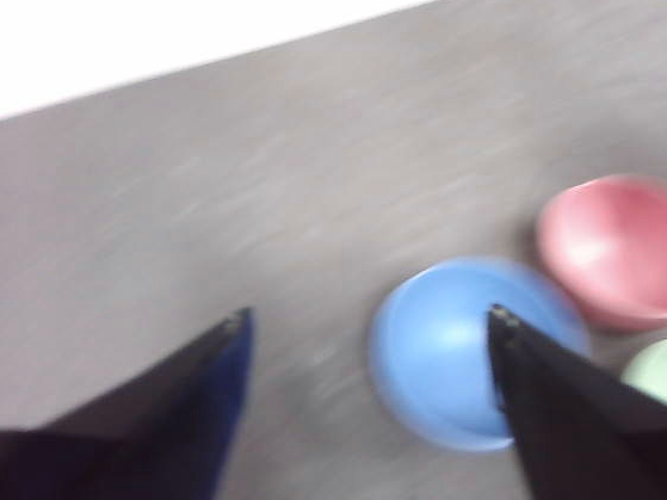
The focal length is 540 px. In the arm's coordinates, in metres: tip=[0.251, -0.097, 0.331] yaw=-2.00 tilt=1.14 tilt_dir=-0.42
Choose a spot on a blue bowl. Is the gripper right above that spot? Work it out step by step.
Blue bowl: at (428, 353)
Spot straight below the gripper: below the image
Error right in the image ≈ 0.044 m
Error up in the image ≈ 0.172 m
Image right, in the arm's axes = (cos(yaw), sin(yaw)) = (cos(-2.00), sin(-2.00)) = (-0.416, -0.909)
Image up, in the arm's axes = (-sin(yaw), cos(yaw)) = (0.909, -0.416)
Move = error right · image right + error up · image up = 0.044 · (-0.416, -0.909) + 0.172 · (0.909, -0.416) = (0.138, -0.112) m
New position = tip + move = (0.251, -0.097) + (0.138, -0.112) = (0.389, -0.209) m
Length of the move = √(0.138² + (-0.112)²) = 0.178 m
Lined up (within 0.02 m)? 0.178 ≥ 0.02, so no
